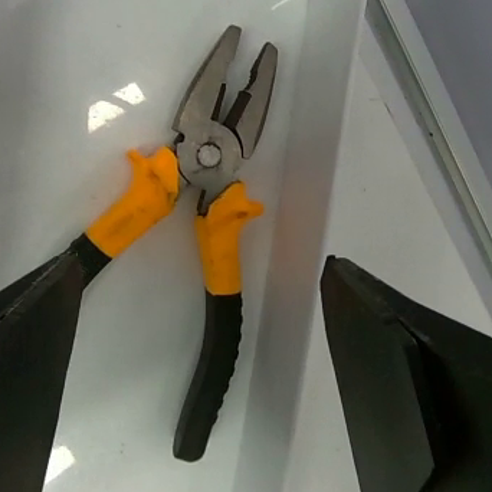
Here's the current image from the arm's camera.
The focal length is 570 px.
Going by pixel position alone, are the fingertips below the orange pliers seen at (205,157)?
Yes.
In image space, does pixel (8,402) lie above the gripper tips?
No.
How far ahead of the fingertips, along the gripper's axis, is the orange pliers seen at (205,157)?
About 4.3 cm along the axis.
